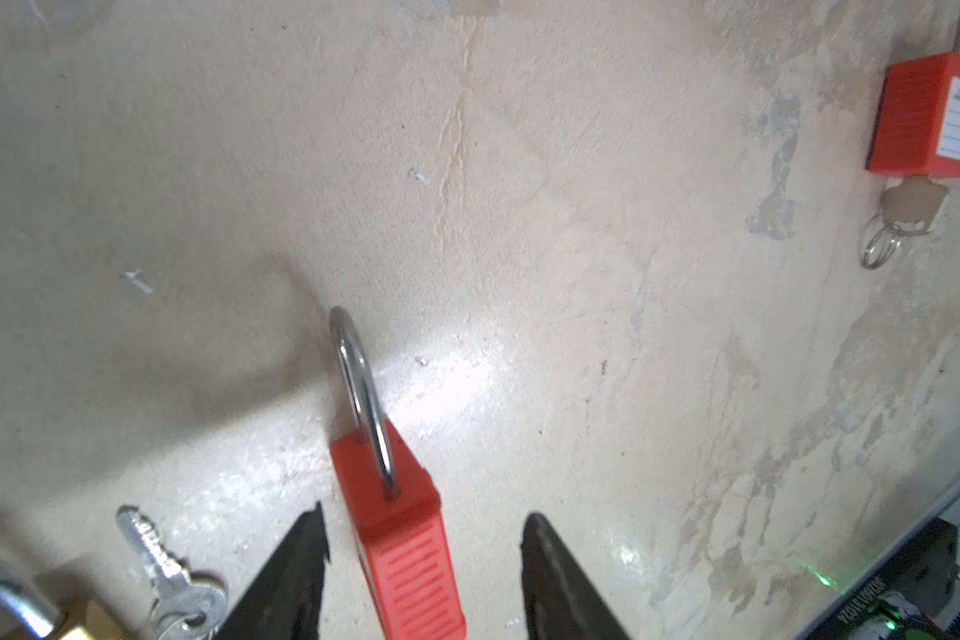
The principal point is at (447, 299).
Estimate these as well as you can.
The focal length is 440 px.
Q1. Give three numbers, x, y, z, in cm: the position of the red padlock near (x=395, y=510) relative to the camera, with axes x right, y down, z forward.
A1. [-0.7, 4.8, 10.3]

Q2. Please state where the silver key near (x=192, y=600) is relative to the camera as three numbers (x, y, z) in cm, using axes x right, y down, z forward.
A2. [-6.6, 8.3, 12.5]

